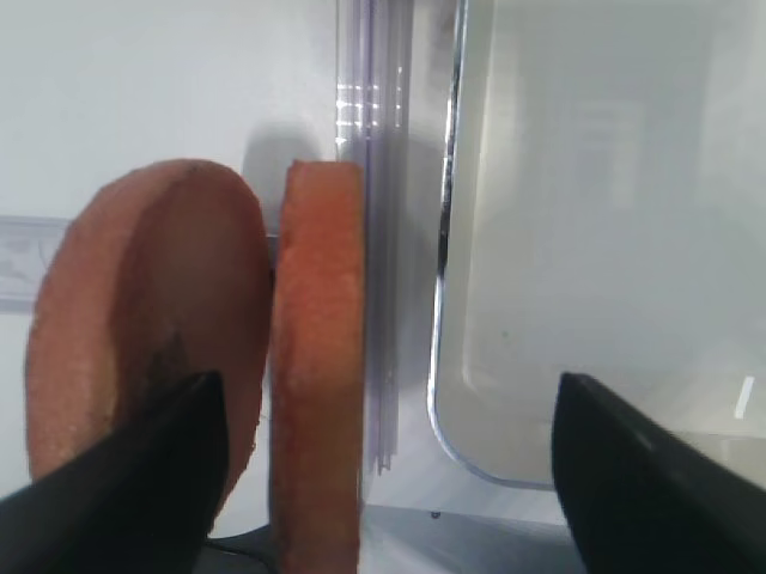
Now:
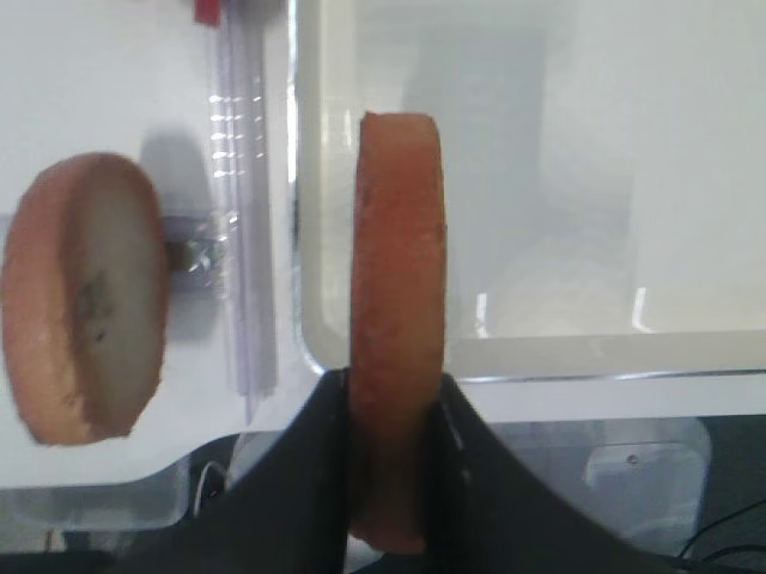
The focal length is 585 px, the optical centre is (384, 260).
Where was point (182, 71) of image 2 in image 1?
[304, 51]
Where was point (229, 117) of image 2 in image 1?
[360, 112]
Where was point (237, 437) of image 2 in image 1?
hidden
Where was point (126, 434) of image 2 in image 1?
hidden
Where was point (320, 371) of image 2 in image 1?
[452, 449]
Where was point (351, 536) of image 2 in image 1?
on the gripper
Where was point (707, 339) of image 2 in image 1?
out of view
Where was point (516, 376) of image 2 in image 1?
hidden
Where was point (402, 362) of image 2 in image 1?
moved
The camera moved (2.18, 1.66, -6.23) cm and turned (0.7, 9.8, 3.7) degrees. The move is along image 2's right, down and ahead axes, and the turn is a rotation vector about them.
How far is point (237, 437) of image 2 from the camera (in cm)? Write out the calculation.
Same point in image 1: hidden, so can't triangulate
Depth by eye ≈ 28.1 cm
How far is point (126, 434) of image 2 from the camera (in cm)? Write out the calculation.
Same point in image 1: hidden, so can't triangulate
Depth by eye ≈ 20.0 cm
